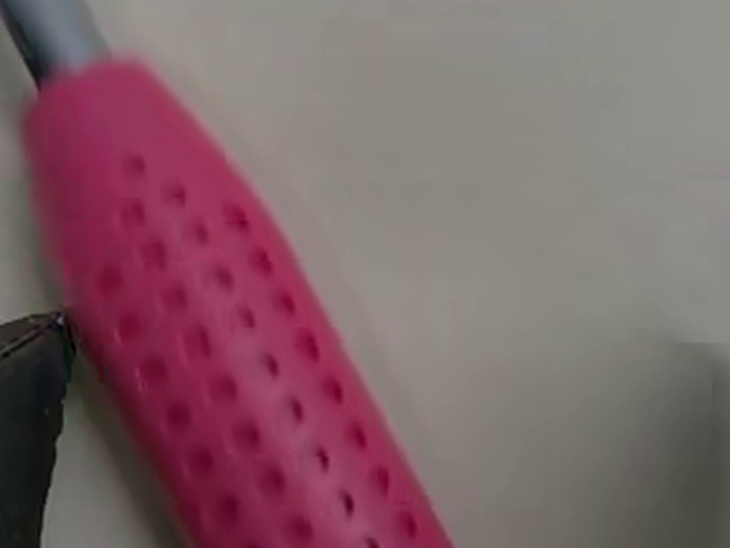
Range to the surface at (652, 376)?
Roughly 109 mm.
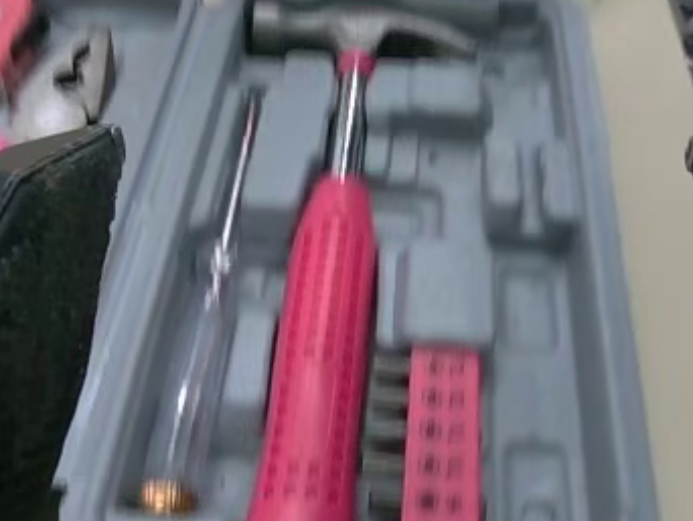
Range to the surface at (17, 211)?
Roughly 69 mm.
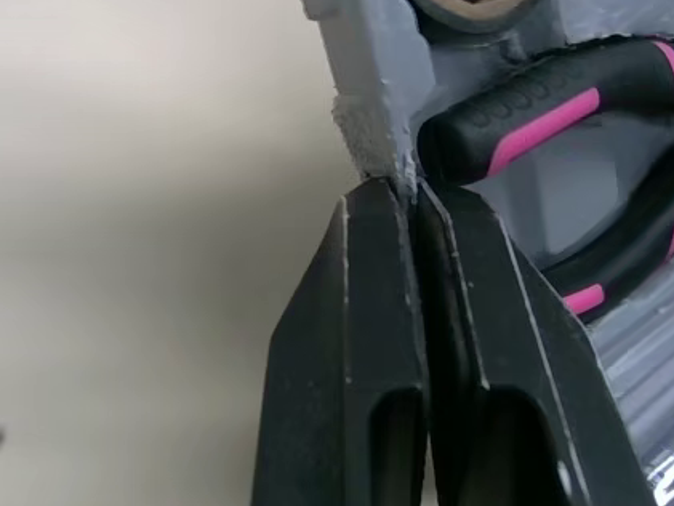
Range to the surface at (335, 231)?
Roughly 75 mm.
